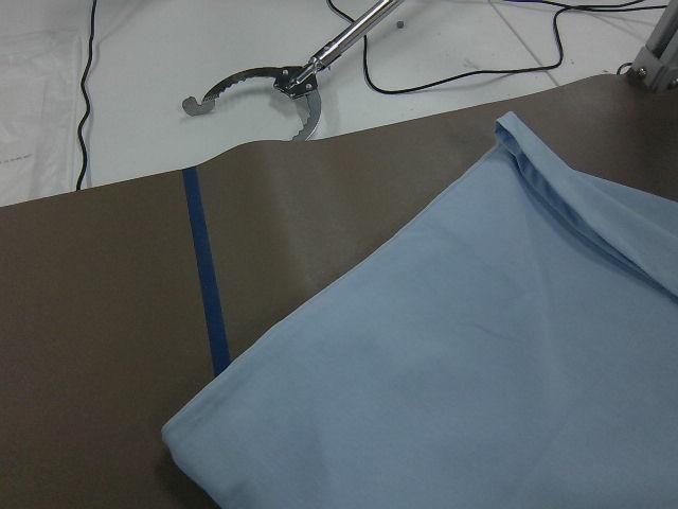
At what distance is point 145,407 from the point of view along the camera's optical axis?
0.877ft

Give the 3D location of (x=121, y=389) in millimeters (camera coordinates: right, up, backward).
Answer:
(-121, -73, -272)

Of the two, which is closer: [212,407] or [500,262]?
[212,407]

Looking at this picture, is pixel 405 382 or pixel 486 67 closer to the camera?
pixel 405 382

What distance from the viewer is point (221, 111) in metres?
0.54

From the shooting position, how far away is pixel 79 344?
0.29 meters

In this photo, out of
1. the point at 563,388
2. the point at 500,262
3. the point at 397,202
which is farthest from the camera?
the point at 397,202

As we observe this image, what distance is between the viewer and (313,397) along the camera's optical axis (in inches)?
10.41

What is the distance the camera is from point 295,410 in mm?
259

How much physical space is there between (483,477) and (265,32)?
569 mm

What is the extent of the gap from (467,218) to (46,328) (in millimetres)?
271

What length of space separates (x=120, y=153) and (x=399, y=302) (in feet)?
1.19

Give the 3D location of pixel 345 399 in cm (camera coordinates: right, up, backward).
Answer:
(0.3, -7.7, -26.9)

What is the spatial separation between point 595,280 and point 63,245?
341 millimetres

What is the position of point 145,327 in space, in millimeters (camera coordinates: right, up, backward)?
(-115, -41, -292)

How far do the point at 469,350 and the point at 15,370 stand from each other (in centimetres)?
25.8

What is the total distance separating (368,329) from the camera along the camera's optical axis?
0.947 ft

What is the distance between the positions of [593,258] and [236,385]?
9.14 inches

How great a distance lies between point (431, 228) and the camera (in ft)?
1.05

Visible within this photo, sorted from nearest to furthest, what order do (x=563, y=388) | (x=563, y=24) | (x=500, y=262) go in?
(x=563, y=388) < (x=500, y=262) < (x=563, y=24)

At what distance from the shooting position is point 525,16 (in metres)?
0.64

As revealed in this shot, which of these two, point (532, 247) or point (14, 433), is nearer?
point (14, 433)

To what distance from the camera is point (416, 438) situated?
257 mm
